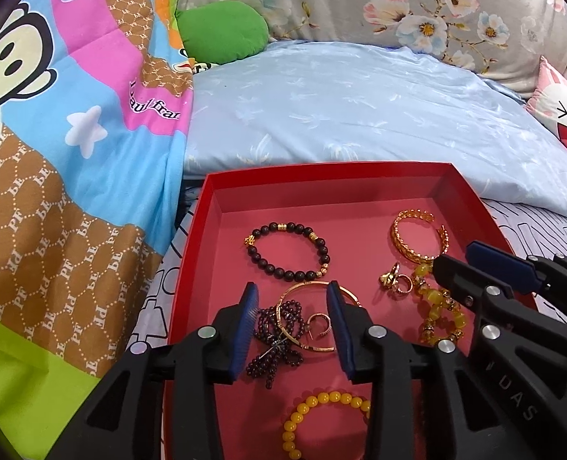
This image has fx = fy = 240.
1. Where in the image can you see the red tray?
x=193, y=260
